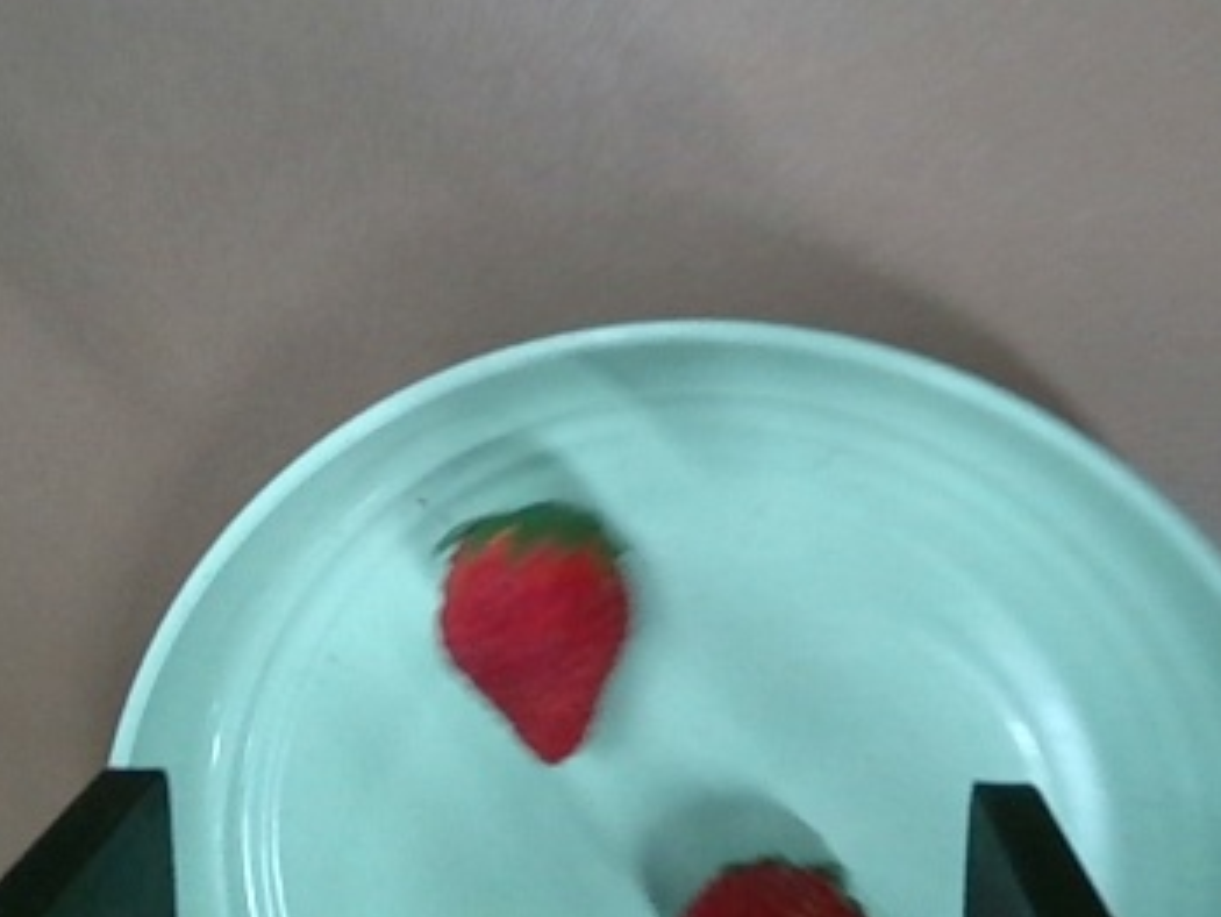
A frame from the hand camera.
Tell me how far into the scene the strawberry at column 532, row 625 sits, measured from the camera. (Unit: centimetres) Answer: About 21.7 cm
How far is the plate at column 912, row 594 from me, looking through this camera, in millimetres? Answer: About 220 mm
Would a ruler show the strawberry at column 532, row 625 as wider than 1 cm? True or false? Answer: True
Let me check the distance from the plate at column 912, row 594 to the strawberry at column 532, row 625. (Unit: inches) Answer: About 2.4 in
